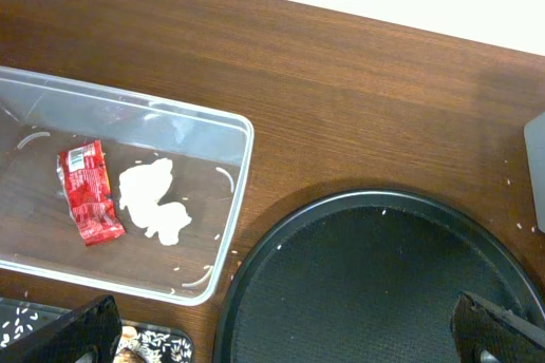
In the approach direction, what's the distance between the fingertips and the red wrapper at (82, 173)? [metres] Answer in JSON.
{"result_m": 0.288}
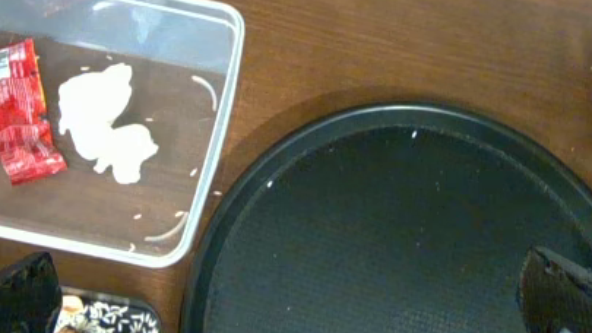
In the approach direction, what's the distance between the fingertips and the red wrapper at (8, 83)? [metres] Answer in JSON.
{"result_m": 0.289}
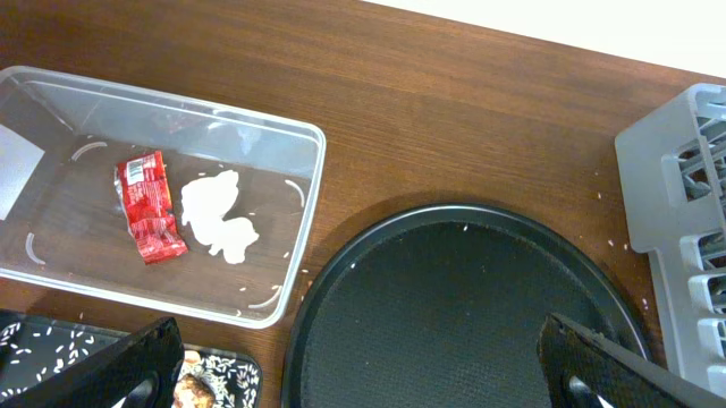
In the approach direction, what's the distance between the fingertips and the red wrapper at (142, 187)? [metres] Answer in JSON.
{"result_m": 0.288}
